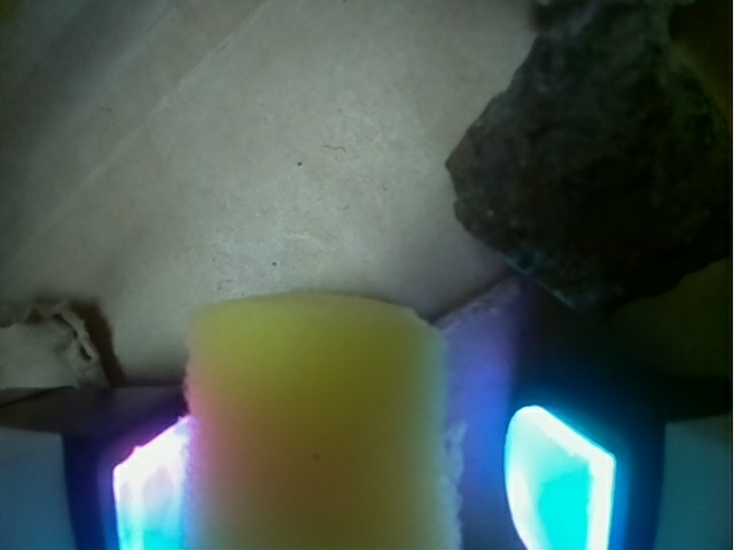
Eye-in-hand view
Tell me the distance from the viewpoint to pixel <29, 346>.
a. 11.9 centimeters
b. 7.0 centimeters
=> b.
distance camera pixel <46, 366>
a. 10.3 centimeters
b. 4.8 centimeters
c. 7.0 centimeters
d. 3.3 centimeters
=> c.
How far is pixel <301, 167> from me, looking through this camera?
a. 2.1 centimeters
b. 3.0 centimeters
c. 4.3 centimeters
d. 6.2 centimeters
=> d.
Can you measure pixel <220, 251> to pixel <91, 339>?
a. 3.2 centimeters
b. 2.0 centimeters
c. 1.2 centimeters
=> a.
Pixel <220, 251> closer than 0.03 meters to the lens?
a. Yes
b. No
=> b.
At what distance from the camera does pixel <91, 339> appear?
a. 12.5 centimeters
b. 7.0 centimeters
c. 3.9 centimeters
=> b.
